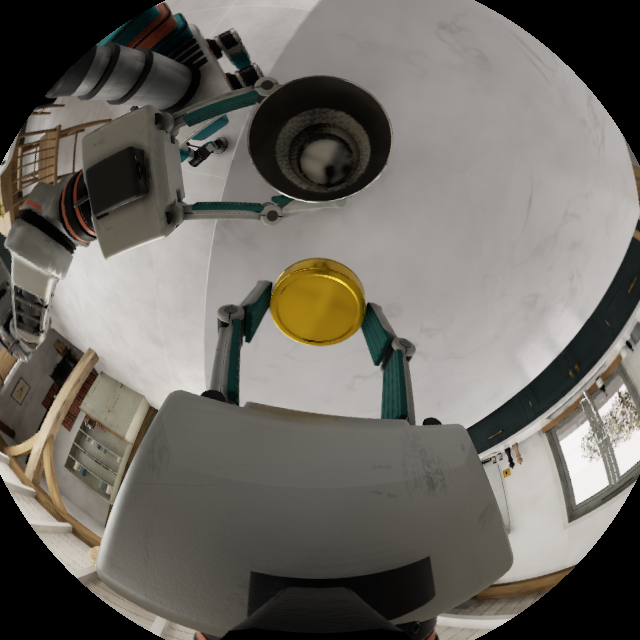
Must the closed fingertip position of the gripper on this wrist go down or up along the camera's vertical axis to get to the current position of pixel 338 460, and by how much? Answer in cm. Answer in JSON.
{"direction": "down", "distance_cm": 3.9}

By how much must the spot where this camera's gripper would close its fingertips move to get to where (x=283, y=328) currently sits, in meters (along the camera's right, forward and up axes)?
(-0.031, 0.015, -0.014)

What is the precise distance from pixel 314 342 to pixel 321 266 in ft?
0.246

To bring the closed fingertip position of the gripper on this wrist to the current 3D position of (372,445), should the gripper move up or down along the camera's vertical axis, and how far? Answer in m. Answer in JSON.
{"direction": "down", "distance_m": 0.038}

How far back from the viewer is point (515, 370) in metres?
0.406

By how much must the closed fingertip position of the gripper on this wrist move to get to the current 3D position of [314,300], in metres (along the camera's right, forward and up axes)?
(-0.003, -0.004, 0.009)

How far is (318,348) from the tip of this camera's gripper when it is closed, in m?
0.194

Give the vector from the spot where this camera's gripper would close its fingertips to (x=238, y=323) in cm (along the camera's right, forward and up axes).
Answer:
(-4.3, -6.0, -0.8)

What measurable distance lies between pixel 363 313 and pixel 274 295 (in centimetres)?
7.4

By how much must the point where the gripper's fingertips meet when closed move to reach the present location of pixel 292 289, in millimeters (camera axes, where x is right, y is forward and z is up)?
(-20, -9, 17)

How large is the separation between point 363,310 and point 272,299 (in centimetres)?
7.4

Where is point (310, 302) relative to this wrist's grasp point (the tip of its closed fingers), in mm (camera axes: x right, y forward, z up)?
(-6, -2, 8)

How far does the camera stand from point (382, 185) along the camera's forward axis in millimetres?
197

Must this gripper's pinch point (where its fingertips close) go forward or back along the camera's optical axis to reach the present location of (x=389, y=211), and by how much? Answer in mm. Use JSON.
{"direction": "forward", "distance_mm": 43}

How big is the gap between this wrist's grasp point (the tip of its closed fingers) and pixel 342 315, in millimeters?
21

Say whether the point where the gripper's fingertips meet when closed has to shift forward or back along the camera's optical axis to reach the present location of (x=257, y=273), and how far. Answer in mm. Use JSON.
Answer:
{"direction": "forward", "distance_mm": 101}

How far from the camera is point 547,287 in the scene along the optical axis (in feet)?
0.808

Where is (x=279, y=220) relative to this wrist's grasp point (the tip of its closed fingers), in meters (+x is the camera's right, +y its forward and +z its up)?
(-0.029, -0.024, 0.069)

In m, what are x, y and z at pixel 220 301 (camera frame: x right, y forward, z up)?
(-0.153, 0.304, 0.028)

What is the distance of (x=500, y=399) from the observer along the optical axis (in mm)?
507
